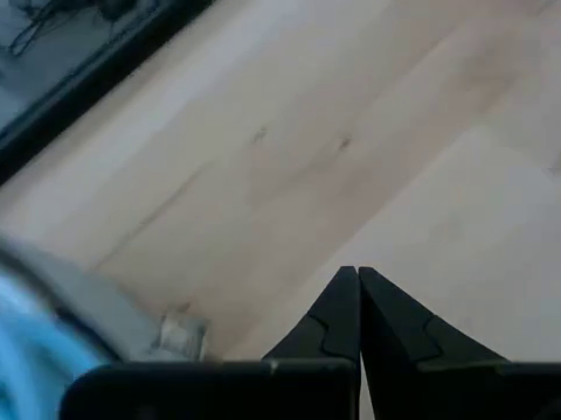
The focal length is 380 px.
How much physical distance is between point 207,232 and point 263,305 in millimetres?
52

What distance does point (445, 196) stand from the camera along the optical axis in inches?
6.30

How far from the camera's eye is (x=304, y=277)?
0.171 meters

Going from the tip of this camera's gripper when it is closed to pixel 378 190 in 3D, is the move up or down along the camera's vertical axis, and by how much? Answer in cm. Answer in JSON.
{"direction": "up", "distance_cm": 2.9}

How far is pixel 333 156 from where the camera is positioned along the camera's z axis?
0.624ft

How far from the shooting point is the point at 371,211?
0.171 m

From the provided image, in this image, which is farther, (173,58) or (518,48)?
(173,58)

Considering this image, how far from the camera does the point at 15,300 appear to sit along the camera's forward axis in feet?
0.443

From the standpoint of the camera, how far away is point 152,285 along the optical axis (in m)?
0.201

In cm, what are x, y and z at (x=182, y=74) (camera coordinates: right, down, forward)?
(-6.4, -9.1, 26.1)

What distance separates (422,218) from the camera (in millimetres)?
160

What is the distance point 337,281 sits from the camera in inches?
3.72

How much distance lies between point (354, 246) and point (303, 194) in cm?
3.9

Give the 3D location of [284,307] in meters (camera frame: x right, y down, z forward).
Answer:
(0.002, 0.044, 0.169)

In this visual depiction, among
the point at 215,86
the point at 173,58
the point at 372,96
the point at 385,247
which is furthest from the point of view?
the point at 173,58

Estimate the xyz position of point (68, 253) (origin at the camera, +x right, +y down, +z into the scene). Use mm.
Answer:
(-123, 26, 233)

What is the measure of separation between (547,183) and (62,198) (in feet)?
0.891

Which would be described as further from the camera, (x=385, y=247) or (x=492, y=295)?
(x=385, y=247)

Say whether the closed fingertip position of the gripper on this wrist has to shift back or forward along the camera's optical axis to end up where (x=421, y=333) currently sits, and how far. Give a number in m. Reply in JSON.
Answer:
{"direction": "back", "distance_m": 0.043}

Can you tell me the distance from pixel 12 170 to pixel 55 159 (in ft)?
0.110

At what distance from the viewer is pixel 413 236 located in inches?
6.25

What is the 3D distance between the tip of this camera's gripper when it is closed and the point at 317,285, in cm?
6.1

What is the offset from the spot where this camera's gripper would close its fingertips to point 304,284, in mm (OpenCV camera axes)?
(-10, 13, 62)

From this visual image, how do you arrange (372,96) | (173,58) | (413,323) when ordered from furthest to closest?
(173,58), (372,96), (413,323)

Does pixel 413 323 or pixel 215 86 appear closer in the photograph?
pixel 413 323

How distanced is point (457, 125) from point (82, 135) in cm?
24.2

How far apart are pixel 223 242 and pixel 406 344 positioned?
0.142m
